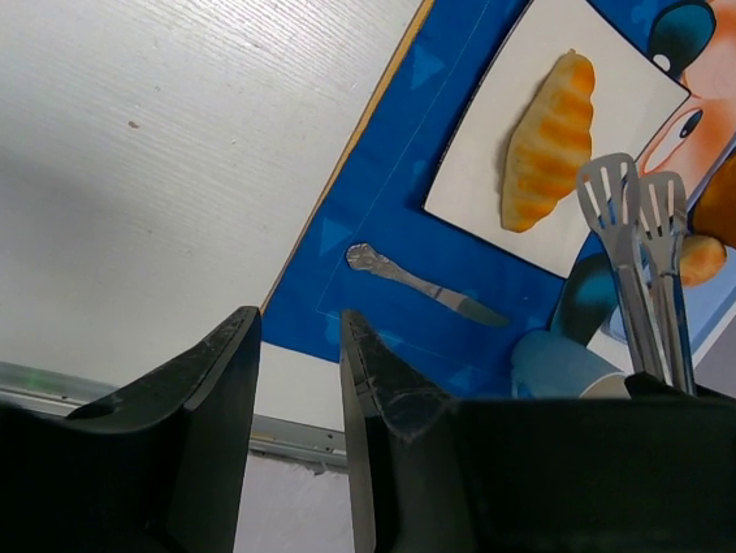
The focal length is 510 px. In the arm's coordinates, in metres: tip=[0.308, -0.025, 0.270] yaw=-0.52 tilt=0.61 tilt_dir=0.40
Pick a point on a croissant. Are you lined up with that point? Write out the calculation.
Croissant: at (548, 141)
Where the gripper would land if lowered straight down: (171, 154)
Gap right in the picture: about 0.301 m
Gap up in the picture: about -0.003 m
Picture right, in the arm's axes = (cos(yaw), sin(yaw)) = (cos(-0.52), sin(-0.52)) = (0.868, -0.497)
Picture up, in the arm's axes = (-sin(yaw), cos(yaw)) = (0.497, 0.868)
Move = gap right * picture right + gap up * picture up = 0.301 * (0.868, -0.497) + (-0.003) * (0.497, 0.868) = (0.260, -0.152) m
Goal = tip + move = (0.308, -0.025) + (0.260, -0.152) = (0.568, -0.177) m
Length of the move = sqrt(0.260^2 + (-0.152)^2) = 0.301 m
Lined up (within 0.02 m)? 0.301 >= 0.02, so no
